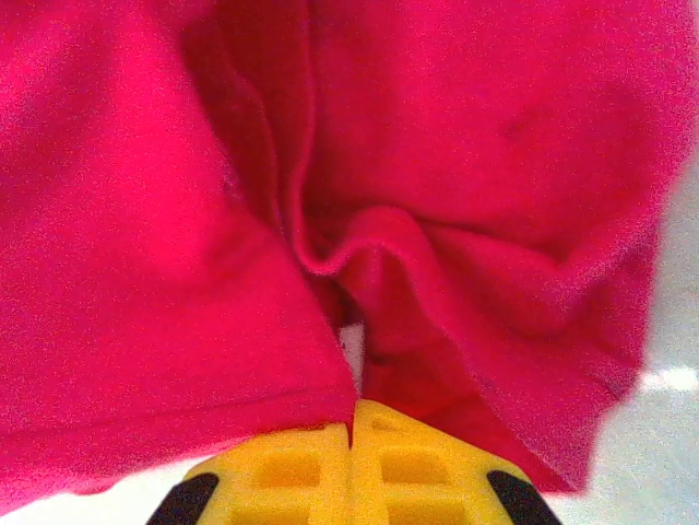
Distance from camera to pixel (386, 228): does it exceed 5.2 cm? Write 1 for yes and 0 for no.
1
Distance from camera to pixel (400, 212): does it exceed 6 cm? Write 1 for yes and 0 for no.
1
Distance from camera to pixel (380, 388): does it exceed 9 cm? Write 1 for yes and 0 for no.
1
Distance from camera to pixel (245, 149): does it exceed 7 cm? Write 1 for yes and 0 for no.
1
